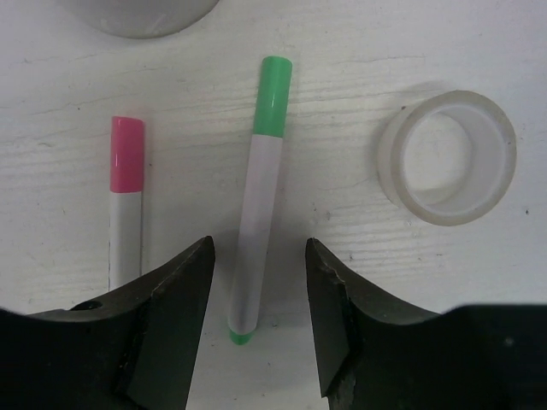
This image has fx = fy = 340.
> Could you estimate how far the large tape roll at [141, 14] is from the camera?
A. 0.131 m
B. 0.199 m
A.
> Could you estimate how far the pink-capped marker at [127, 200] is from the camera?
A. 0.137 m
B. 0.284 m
A.
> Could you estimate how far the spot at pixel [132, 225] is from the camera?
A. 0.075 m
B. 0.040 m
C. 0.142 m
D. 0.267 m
C.
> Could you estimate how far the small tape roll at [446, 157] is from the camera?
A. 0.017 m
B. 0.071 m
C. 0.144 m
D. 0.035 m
C.
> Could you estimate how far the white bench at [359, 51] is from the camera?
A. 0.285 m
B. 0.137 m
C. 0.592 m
B.
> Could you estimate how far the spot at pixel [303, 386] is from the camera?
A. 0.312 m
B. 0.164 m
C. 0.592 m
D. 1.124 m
B.
